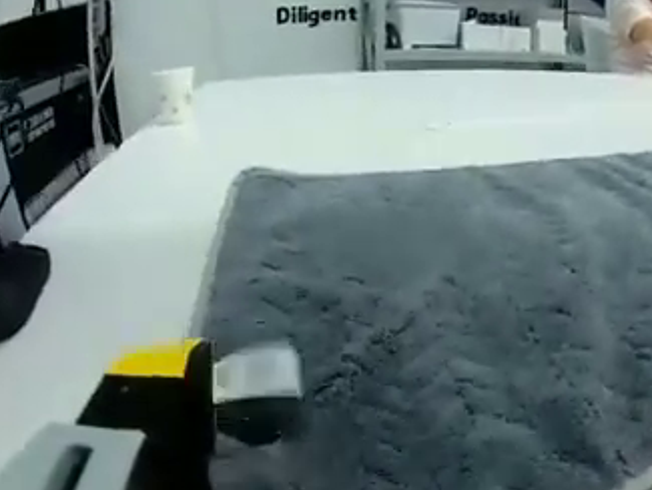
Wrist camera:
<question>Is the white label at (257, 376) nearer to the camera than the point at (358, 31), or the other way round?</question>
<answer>the white label at (257, 376)</answer>
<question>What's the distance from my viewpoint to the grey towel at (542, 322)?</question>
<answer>19.9 cm</answer>
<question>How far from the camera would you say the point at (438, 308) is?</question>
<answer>22.3 cm</answer>
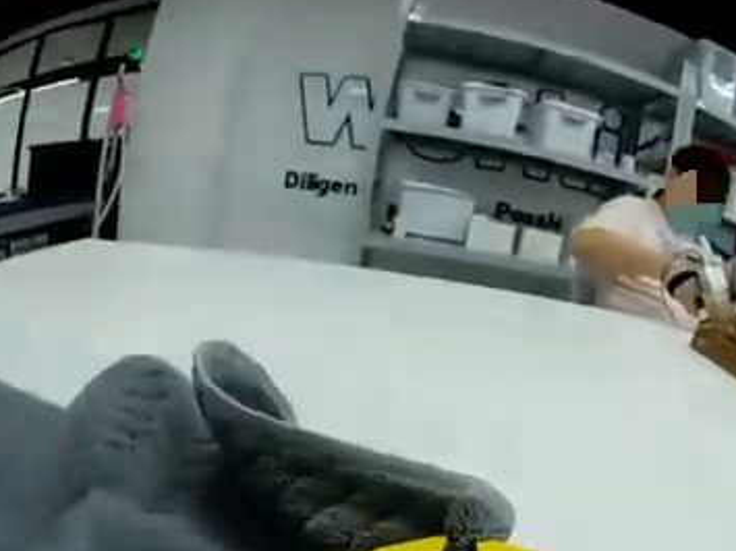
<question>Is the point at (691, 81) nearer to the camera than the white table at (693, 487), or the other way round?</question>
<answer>the white table at (693, 487)</answer>
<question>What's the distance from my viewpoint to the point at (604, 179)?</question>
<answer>247.8 cm</answer>
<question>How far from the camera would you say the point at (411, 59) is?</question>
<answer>246.7 cm</answer>
